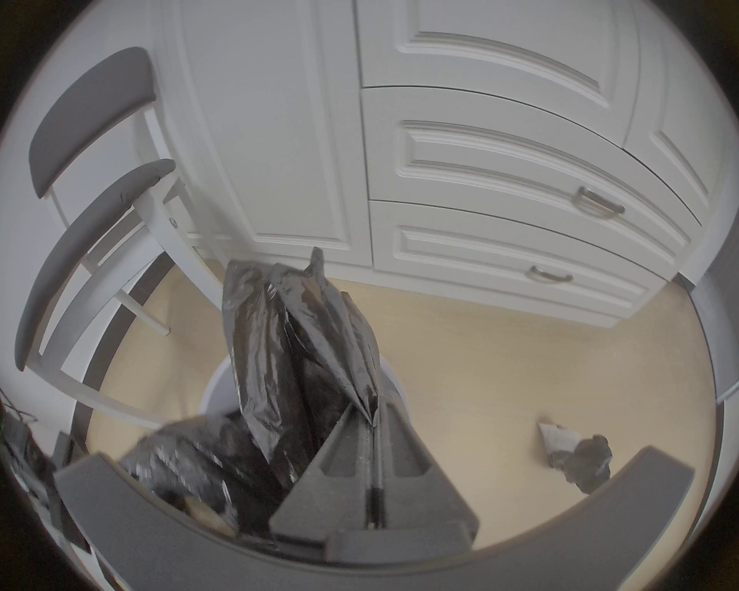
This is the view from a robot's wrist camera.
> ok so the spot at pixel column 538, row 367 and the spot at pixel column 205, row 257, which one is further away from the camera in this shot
the spot at pixel column 205, row 257
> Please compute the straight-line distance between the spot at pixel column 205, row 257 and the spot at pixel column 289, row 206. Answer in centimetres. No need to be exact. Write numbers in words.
sixty-one centimetres
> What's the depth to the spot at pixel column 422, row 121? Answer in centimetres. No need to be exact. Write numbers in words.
twenty-one centimetres
